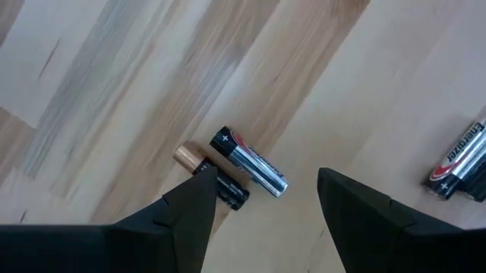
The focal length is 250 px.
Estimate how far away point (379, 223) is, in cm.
6.5
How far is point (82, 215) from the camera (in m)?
0.159
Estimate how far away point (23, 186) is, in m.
0.159
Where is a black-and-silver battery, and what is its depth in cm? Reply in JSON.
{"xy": [228, 144], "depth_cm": 13.7}
